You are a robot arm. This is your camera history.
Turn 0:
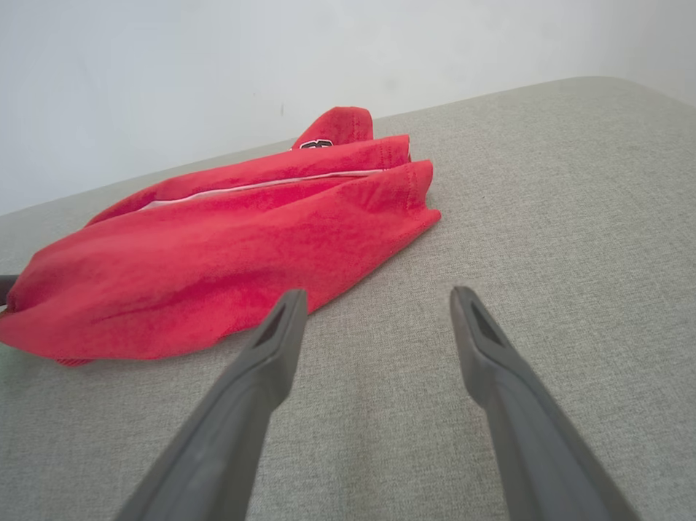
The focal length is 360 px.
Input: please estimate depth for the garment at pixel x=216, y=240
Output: 209 mm
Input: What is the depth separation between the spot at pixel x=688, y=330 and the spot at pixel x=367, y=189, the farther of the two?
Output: 72 mm
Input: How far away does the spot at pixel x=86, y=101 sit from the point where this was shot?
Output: 616 mm
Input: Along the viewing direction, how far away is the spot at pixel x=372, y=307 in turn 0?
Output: 203 mm
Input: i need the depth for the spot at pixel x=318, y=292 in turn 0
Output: 206 mm
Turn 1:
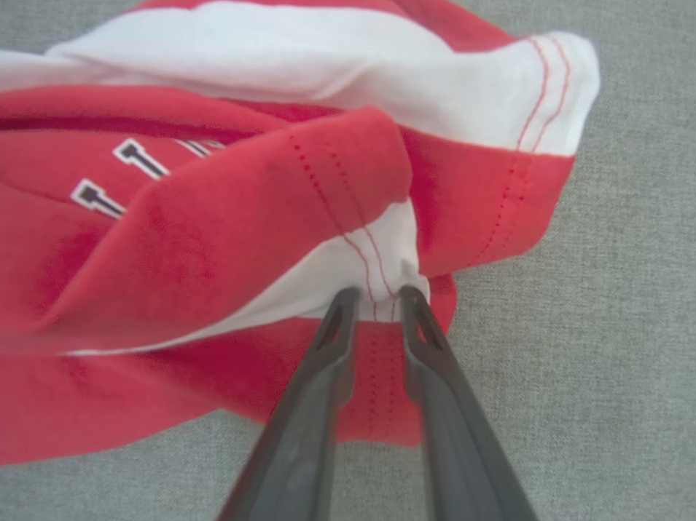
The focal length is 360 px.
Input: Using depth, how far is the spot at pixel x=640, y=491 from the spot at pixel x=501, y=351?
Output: 75 mm
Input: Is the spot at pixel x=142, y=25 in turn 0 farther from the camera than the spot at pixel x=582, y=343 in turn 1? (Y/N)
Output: Y
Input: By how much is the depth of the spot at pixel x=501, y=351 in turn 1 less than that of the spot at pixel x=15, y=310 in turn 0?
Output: 120 mm
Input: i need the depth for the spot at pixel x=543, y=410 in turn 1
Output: 112 mm
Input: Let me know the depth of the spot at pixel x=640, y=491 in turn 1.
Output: 107 mm
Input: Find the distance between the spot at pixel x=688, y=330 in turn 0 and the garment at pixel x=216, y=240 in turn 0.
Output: 247 mm
